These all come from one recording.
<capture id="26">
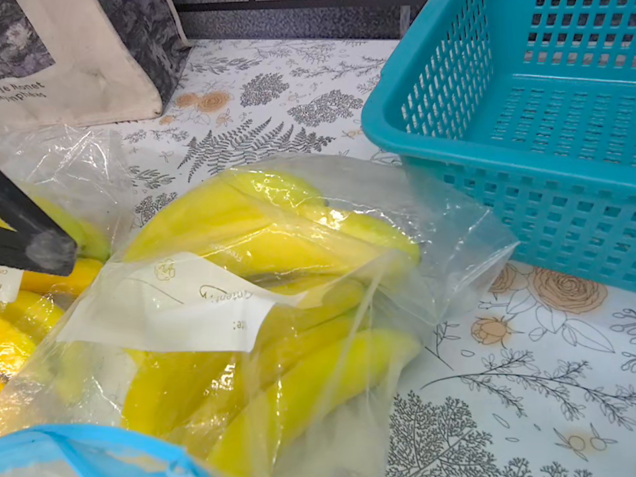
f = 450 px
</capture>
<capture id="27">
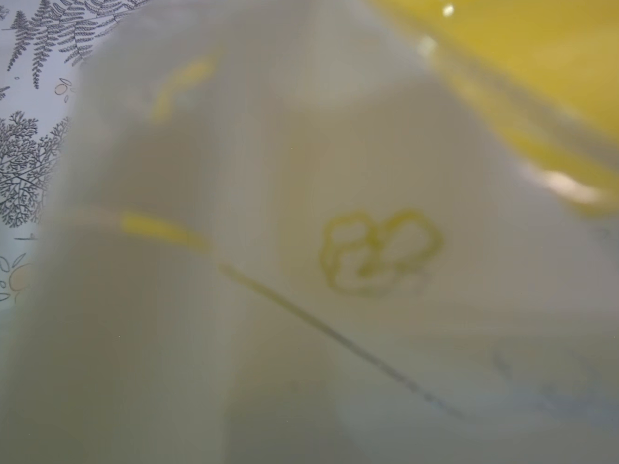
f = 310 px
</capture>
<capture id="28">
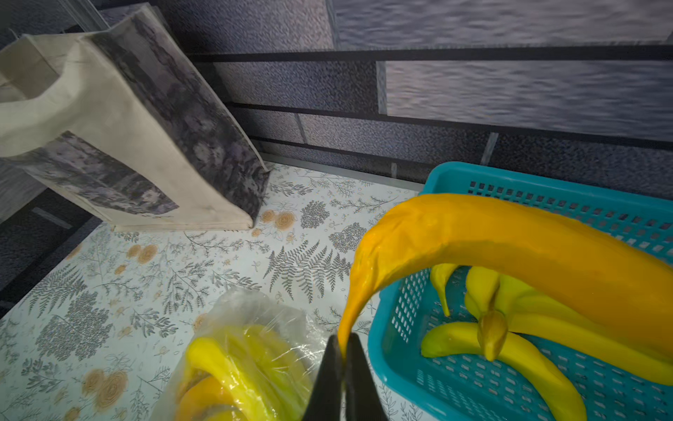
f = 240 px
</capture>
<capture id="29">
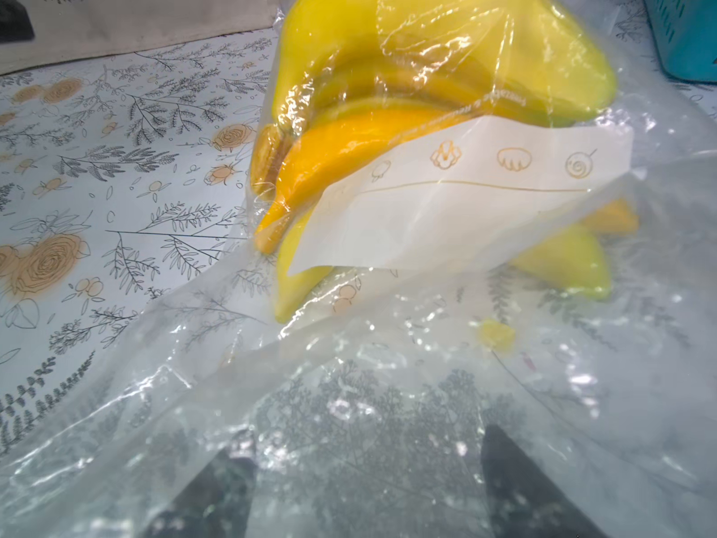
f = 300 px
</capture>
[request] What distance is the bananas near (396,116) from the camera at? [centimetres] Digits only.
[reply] 15.8
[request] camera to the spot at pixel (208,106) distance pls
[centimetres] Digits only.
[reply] 27.3
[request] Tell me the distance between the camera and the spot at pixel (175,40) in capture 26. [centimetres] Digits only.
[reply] 57.7
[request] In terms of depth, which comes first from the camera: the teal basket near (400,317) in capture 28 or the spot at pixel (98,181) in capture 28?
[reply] teal basket near (400,317) in capture 28
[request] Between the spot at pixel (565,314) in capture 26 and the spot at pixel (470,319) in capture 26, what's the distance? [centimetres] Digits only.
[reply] 5.1
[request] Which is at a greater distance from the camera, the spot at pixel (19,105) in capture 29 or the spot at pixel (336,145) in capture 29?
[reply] spot at pixel (19,105) in capture 29
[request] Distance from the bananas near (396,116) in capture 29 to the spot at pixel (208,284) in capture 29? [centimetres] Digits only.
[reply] 13.7
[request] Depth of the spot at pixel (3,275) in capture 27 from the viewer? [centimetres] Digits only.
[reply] 13.5
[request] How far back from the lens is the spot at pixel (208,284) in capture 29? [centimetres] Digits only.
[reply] 17.8
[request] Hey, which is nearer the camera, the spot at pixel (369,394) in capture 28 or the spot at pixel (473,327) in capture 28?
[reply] spot at pixel (369,394) in capture 28
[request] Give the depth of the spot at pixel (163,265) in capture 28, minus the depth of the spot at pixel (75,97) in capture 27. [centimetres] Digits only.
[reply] 28.8
